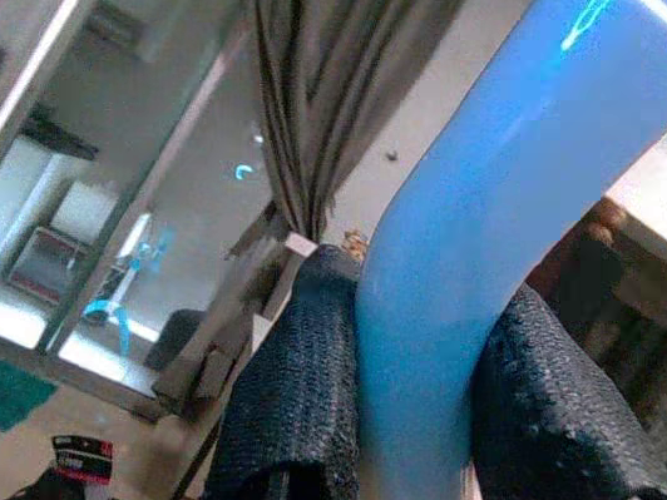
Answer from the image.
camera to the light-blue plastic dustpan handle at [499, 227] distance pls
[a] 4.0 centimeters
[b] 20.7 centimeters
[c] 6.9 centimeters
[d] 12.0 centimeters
c
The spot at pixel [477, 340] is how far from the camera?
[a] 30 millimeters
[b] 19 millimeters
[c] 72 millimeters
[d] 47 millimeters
c
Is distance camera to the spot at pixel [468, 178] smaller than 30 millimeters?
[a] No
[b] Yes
a
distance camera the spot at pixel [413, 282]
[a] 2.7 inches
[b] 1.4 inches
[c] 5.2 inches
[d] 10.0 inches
a
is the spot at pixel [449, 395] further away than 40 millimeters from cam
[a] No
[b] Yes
b
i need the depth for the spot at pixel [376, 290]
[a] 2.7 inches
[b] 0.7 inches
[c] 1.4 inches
a
